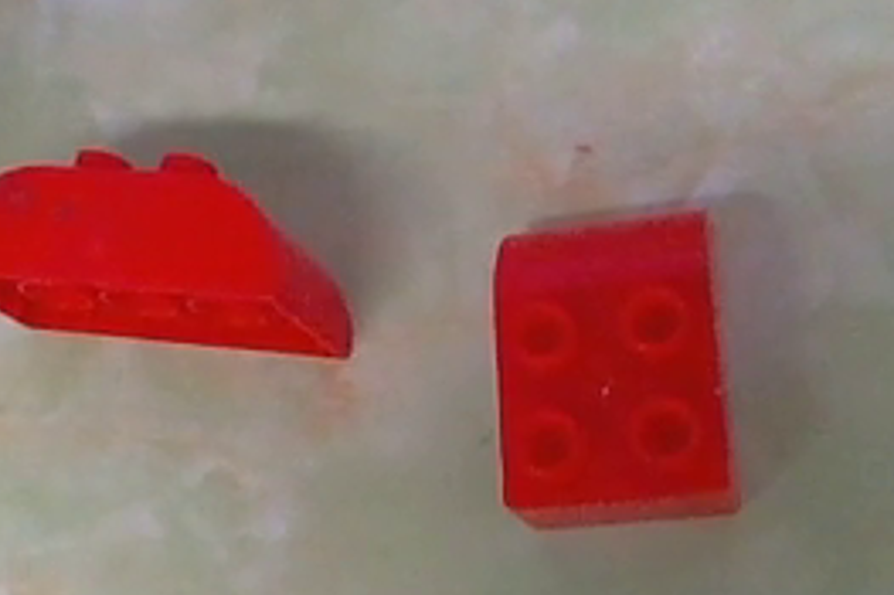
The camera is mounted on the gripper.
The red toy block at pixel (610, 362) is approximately 0.03 meters in width.
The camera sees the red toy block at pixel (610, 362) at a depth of 0.19 meters.
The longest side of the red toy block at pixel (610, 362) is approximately 0.04 meters.
